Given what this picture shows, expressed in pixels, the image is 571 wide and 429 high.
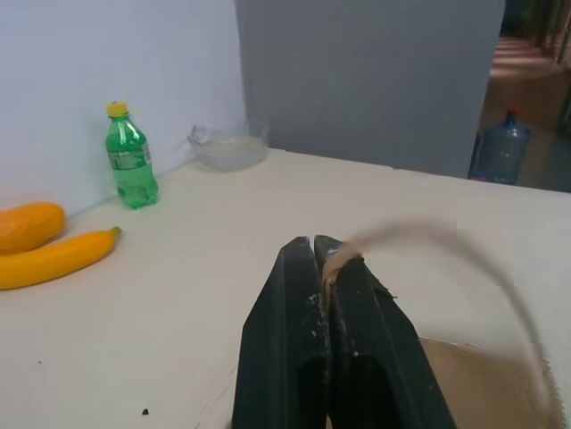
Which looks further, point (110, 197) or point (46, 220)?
point (110, 197)

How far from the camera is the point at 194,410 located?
26.6 centimetres

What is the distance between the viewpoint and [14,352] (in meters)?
0.328

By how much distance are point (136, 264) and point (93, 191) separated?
220 mm

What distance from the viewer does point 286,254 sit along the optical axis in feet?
0.258

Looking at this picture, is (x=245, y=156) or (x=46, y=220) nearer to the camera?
(x=46, y=220)

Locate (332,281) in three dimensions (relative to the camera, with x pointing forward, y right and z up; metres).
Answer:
(0.070, 0.009, -0.013)

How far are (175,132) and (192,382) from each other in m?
0.537

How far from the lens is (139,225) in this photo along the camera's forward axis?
530mm

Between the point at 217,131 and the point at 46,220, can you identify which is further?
the point at 217,131

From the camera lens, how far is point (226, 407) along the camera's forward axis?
0.874 feet

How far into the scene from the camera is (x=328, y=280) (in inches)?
2.79

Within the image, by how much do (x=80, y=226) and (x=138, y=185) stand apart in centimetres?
10.5

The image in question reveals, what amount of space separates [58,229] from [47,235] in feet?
0.058

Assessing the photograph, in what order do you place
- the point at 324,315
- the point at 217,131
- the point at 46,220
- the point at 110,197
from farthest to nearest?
the point at 217,131, the point at 110,197, the point at 46,220, the point at 324,315

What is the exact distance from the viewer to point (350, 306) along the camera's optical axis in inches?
2.55

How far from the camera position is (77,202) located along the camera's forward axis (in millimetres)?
565

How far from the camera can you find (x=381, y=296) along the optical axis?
0.068 metres

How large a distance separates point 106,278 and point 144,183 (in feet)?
0.640

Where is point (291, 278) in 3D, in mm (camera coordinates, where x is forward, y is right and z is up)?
(70, 1, -12)

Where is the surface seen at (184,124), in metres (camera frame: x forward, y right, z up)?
(0.720, -0.206, 0.188)

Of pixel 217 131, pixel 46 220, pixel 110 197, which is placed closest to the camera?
pixel 46 220

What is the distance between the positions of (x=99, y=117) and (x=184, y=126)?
183 millimetres
